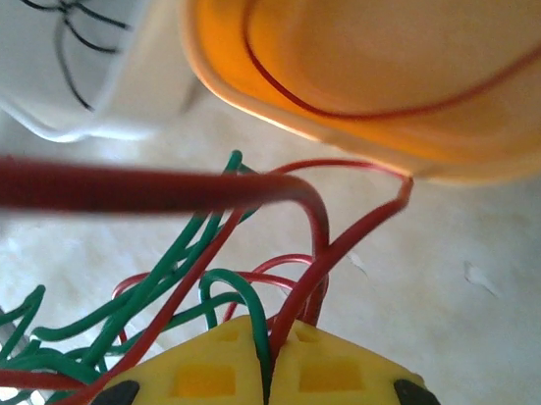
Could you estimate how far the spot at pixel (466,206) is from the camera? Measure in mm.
167
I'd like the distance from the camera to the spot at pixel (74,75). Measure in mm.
278
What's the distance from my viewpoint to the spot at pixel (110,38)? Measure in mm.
269
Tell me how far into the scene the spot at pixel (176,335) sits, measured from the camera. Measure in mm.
239
